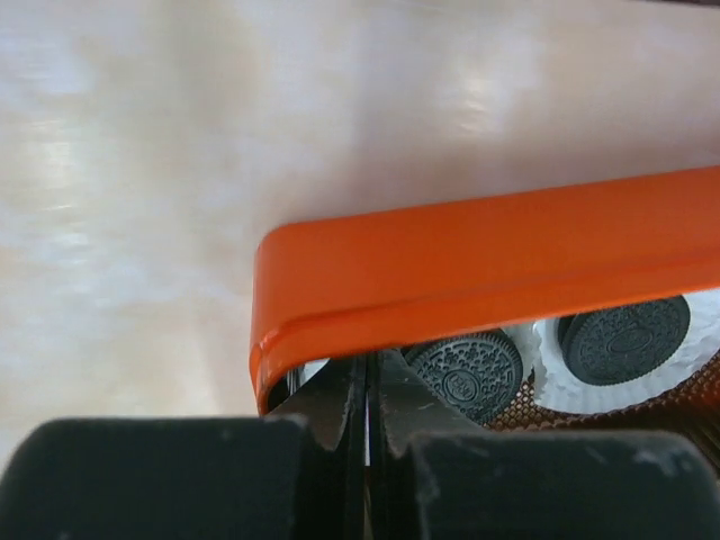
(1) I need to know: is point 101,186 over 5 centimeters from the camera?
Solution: Yes
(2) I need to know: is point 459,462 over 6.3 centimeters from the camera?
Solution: No
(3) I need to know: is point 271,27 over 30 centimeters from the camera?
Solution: No
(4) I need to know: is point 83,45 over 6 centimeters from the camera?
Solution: Yes
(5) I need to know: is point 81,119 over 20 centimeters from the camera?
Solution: No
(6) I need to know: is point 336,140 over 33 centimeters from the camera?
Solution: No
